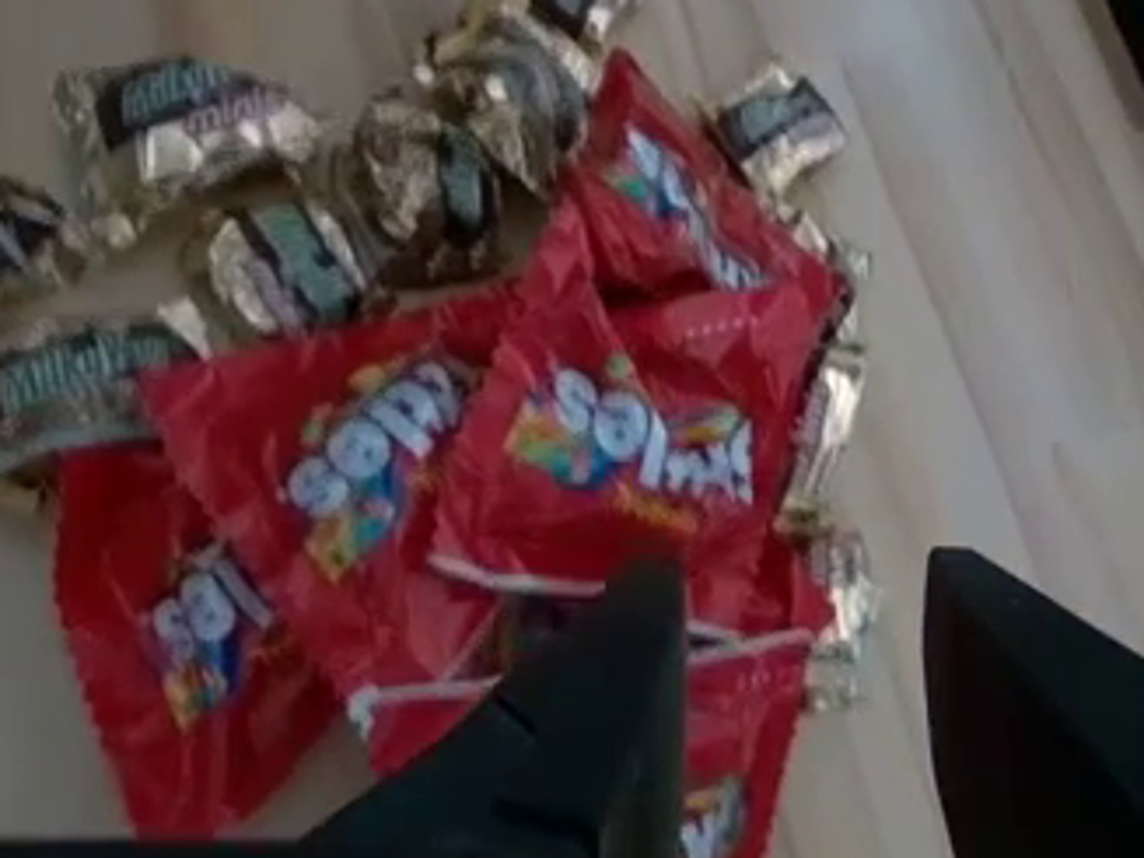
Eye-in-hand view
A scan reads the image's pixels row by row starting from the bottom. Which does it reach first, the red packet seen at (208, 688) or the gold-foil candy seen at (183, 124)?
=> The red packet.
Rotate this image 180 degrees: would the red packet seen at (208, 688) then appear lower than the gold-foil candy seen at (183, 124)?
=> No.
